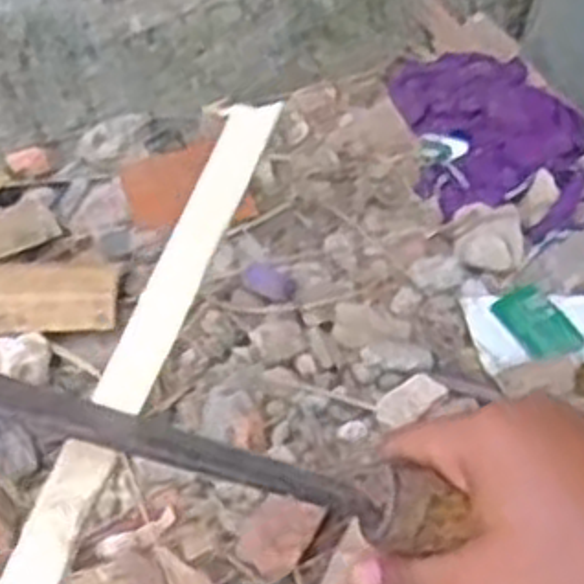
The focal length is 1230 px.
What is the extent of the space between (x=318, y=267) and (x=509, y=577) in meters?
0.885

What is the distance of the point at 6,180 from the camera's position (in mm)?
1402

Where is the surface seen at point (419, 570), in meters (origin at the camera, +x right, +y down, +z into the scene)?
(0.045, 0.099, 0.430)

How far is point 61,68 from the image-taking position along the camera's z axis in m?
1.396

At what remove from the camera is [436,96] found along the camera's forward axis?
146.0cm

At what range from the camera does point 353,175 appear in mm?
1395

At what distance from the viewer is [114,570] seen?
1.011m

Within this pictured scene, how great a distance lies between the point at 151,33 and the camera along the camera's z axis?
4.686 feet

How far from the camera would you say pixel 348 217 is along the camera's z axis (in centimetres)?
133.9

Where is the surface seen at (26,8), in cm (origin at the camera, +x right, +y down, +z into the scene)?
(-27.4, -29.4, 135.1)

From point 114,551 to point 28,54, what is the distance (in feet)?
1.951

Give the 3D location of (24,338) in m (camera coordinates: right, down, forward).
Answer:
(-0.255, 0.046, 1.213)

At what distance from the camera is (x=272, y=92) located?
58.97 inches

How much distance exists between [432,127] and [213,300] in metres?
0.366

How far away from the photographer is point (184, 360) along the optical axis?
47.49 inches

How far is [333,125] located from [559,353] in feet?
1.481

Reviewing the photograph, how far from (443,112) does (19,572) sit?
1108mm

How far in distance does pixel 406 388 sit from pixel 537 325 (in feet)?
0.528
